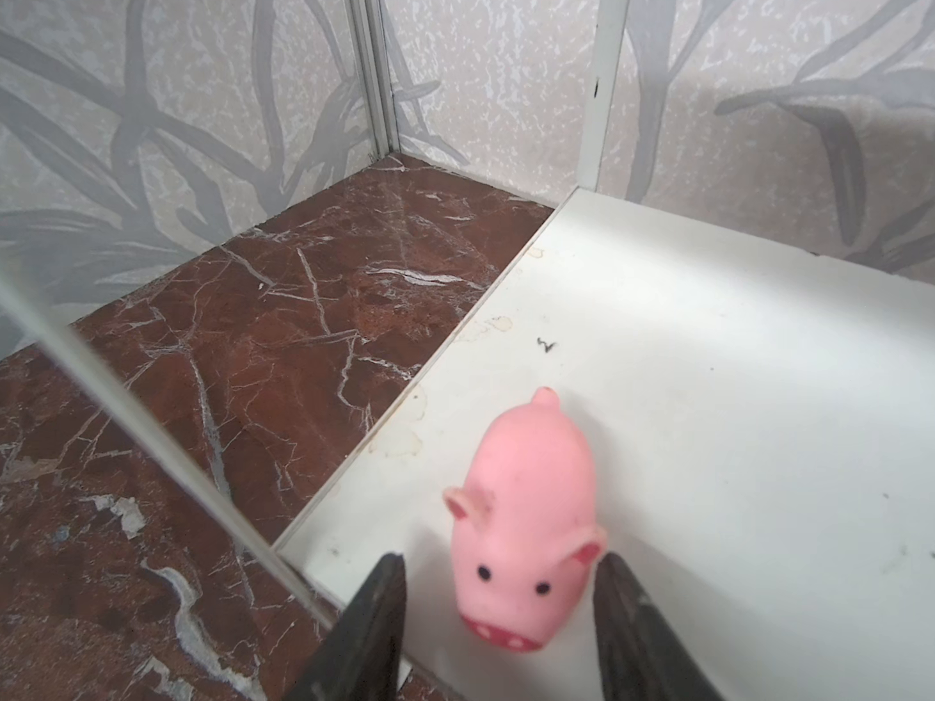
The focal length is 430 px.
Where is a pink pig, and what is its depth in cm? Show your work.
Location: (529, 540)
Edges: (453, 531), (595, 511)
Size in the image = sqrt((595 - 453)^2 + (531 - 511)^2) = 143 px
Real size: about 3.0 cm
Depth = focal length * real size / size in the image = 430 * 3.0 / 143 = 9.0 cm
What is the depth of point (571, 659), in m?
0.091
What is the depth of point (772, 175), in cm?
41.4
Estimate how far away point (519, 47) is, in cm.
49.1
